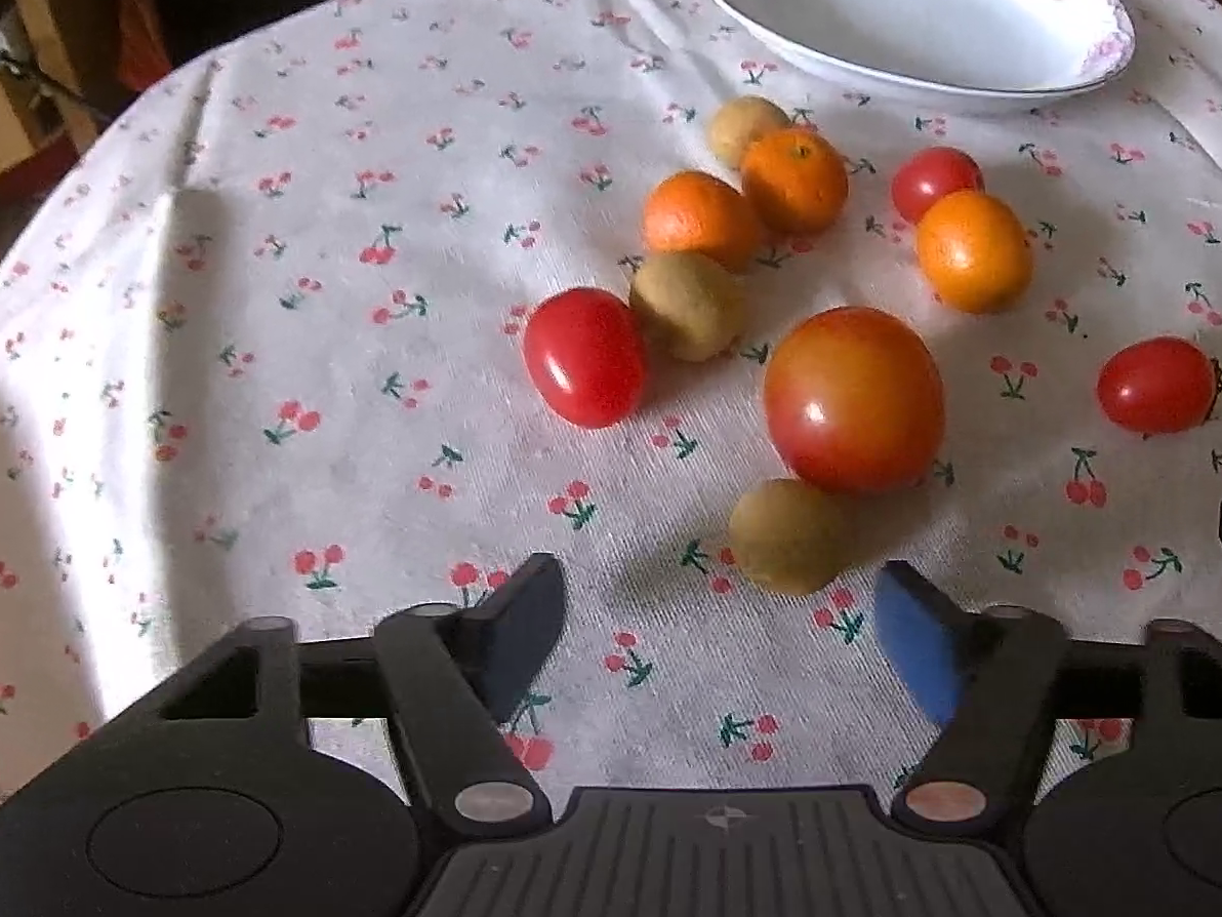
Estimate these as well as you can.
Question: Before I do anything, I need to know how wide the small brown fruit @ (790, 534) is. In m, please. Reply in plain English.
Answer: I'd put it at 0.026 m.

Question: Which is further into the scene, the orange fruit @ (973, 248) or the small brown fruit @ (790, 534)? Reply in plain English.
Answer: The farther one is the orange fruit.

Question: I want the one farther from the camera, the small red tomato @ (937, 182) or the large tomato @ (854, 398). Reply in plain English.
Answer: The small red tomato is more distant.

